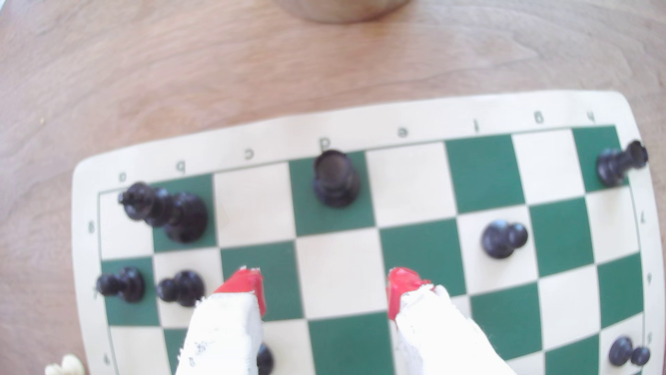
Guess how far pixel (567, 116) is from the lens. Roughly 206mm.
Pixel (174, 262) — depth? The camera is 196mm from pixel (174, 262).
What is the distance between the camera and pixel (314, 336)? Around 188mm.
What depth does the camera see pixel (144, 21) at? 228mm from the camera.
How far away does pixel (216, 131) sit from the point where this was shot? 209mm from the camera.
Pixel (216, 131) to pixel (314, 336), how far? Roughly 113mm.
Give me the range from the camera to pixel (196, 154). It's about 207mm away.
